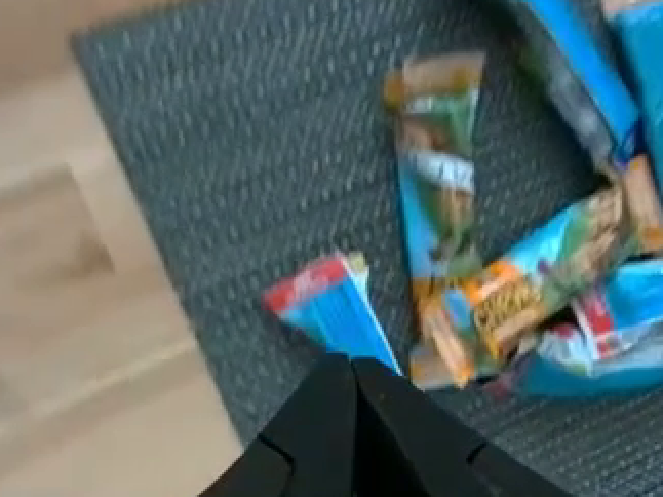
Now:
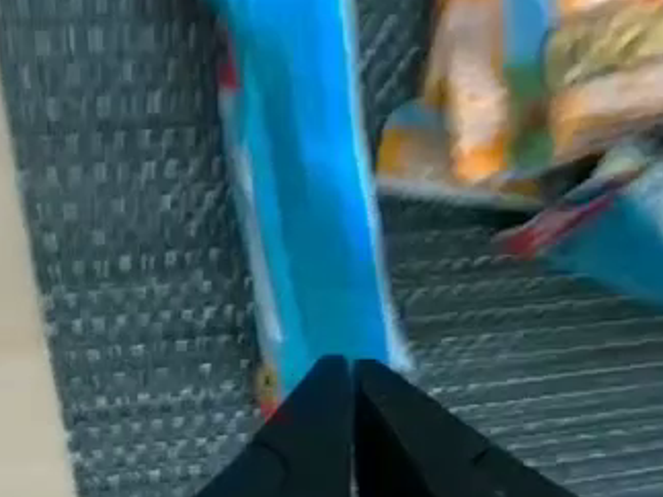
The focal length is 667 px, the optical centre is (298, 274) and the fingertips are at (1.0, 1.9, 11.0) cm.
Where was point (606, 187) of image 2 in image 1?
[527, 354]
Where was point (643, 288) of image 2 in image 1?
[565, 392]
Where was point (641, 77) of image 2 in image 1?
[520, 314]
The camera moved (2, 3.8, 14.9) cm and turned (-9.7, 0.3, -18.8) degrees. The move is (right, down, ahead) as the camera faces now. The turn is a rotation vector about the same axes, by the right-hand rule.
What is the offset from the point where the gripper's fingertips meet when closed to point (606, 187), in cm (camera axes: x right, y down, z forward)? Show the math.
In image 1: (527, 354)
Lens distortion: small
With the camera's turn undone = (527, 354) rotated by (9.7, -0.3, 18.8) degrees = (501, 310)
Shift in y = 310 - 187 = 123 px
Pixels from centre = 310 - 274 = 36 px
Depth = (focal length × move down - pixels from centre × move ahead) / shift = (667 × 3.8 - 36 × 14.9) / 123 = (2534.6 - 536.4) / 123 = 1998.2 / 123 = 16.2 cm
Right of the camera = (x - centre x) × depth / focal length = (606 - 298) × 16.2 / 667 = 7.5 cm
Down from the camera = (y - centre y) × depth / focal length = (187 - 274) × 16.2 / 667 = -2.1 cm
From the fingertips = (right, down, depth) - fingertips = (7.5, -2.1, 16.2) - (1.0, 1.9, 11.0) = (6.5, -4.0, 5.2) cm
Is that point where the fingertips would close? no
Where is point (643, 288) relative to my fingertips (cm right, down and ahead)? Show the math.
In image 1: (565, 392)
Lens distortion: small
With the camera's turn undone = (565, 392) rotated by (9.7, -0.3, 18.8) degrees = (522, 356)
Shift in x = 522 - 643 = -121 px
Pixels from centre = 522 - 298 = 224 px
Depth = (focal length × move right - pixels from centre × move ahead) / shift = (667 × 2 - 224 × 14.9) / (-121) = (1334 - 3337.6) / (-121) = -2003.6 / (-121) = 16.6 cm
Right of the camera = (x - centre x) × depth / focal length = (643 - 298) × 16.6 / 667 = 8.6 cm
Down from the camera = (y - centre y) × depth / focal length = (288 - 274) × 16.6 / 667 = 0.3 cm
From the fingertips = (right, down, depth) - fingertips = (8.6, 0.3, 16.6) - (1.0, 1.9, 11.0) = (7.6, -1.6, 5.6) cm
Is that point where the fingertips would close? no
